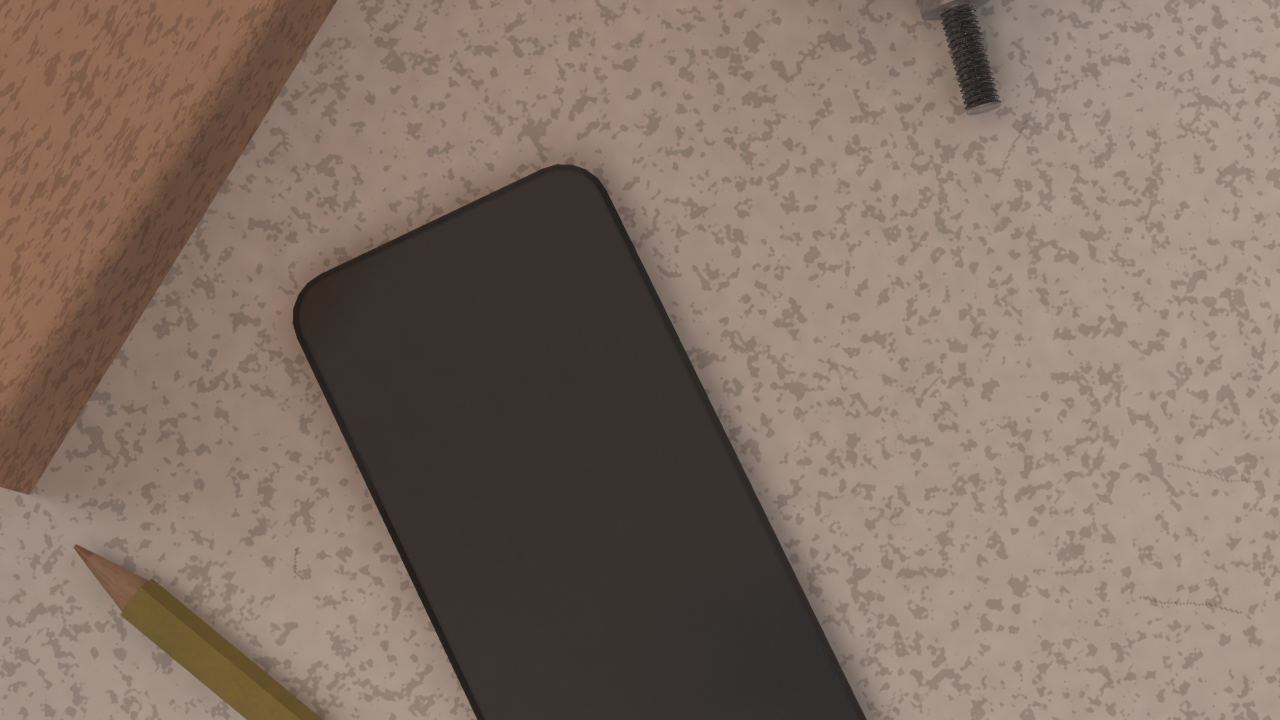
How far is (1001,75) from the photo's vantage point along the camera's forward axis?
0.526 m

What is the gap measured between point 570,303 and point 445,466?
4.3cm

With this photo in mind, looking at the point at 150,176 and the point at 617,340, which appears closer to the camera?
the point at 150,176

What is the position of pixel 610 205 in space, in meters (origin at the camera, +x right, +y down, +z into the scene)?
(-0.006, -0.033, 0.514)

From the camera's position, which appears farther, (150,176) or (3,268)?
(150,176)

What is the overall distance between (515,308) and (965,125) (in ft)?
0.346

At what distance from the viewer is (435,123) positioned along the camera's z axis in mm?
524

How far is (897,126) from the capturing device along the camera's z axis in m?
0.524

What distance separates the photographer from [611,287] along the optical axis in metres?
0.511

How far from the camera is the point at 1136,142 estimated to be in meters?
0.524

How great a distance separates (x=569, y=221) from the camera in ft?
1.682

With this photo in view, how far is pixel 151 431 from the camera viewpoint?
20.28 inches

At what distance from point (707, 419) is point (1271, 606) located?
12.6 cm

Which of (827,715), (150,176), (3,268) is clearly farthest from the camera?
(827,715)

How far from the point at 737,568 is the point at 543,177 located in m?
0.092

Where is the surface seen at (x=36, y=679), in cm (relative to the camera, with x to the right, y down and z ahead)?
(-12.7, 6.7, 50.9)

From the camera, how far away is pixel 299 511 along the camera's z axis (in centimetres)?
51.3
